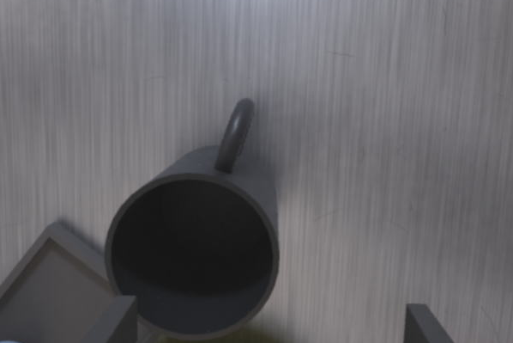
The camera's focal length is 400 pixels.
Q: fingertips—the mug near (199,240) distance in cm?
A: Roughly 15.5 centimetres.
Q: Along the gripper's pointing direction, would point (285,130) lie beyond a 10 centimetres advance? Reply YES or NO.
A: YES.
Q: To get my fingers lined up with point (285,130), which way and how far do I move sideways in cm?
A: 0.8 centimetres to the right.
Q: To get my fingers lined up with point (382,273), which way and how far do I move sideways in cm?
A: 7.7 centimetres to the right.
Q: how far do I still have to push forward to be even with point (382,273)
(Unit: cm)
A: Roughly 14.8 centimetres.
